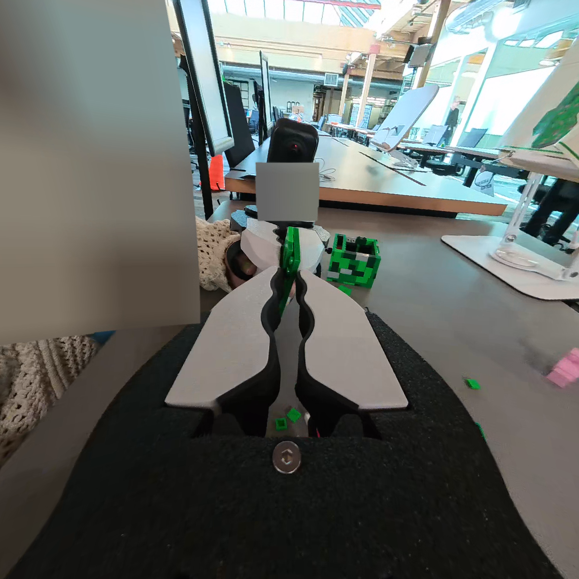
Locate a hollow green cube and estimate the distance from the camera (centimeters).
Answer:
(354, 263), 33.1 centimeters

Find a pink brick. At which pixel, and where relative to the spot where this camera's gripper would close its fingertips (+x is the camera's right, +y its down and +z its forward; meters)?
[564,372], offset (0.261, 0.089, 0.088)

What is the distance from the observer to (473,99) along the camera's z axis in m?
4.99

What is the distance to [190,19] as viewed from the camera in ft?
1.40

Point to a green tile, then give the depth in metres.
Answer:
(472,383), 0.224 metres

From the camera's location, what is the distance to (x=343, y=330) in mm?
86

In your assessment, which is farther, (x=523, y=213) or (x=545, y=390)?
(x=523, y=213)

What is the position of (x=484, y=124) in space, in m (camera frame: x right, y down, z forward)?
(3.831, -3.240, 4.766)

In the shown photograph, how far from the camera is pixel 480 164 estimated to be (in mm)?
2315

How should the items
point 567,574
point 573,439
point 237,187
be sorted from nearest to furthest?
point 567,574
point 573,439
point 237,187

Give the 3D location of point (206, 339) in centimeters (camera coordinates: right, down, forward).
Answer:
(-2.8, 1.7, 8.2)

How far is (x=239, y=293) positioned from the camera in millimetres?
104

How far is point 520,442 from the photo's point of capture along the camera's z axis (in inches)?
7.39

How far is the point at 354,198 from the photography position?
24.94 inches

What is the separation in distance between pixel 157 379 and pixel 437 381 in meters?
0.08

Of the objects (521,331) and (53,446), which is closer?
(53,446)

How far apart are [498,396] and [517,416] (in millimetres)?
18

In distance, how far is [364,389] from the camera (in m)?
0.07

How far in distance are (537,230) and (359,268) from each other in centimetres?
224.2

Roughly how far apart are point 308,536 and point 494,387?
27.1cm
